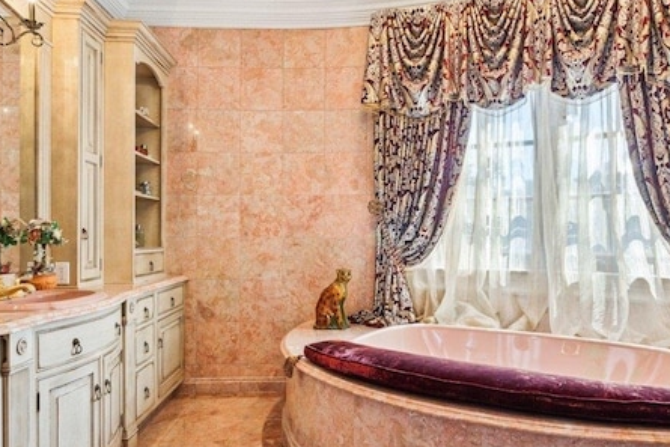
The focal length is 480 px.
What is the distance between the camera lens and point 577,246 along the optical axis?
2.84 metres

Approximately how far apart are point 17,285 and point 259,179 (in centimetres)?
182

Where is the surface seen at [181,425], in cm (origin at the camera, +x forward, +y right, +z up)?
(306, -97, -129)

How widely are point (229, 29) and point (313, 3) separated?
2.20 feet

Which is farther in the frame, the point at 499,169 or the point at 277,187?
the point at 277,187

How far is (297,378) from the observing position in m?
2.52

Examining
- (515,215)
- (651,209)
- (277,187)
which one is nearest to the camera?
(651,209)

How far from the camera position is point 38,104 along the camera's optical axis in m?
2.58

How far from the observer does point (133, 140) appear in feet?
10.3

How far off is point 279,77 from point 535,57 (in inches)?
72.1

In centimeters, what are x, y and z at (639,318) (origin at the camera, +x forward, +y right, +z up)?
(265, 176, -55)

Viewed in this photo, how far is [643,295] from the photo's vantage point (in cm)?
264

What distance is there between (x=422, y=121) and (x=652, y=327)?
6.31ft

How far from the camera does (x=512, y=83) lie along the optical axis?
301 cm

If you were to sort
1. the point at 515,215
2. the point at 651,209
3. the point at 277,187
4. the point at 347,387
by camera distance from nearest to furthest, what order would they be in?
the point at 347,387 < the point at 651,209 < the point at 515,215 < the point at 277,187

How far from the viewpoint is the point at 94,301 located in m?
2.20

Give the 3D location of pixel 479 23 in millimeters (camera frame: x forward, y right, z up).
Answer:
(3137, 951, 1305)

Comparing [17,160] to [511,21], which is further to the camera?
[511,21]

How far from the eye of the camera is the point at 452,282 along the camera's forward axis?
3.25 m

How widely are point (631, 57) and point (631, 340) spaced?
160 cm

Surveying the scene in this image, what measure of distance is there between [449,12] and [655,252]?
2.01 m

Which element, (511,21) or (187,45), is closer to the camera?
(511,21)

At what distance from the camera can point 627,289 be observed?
2673 millimetres
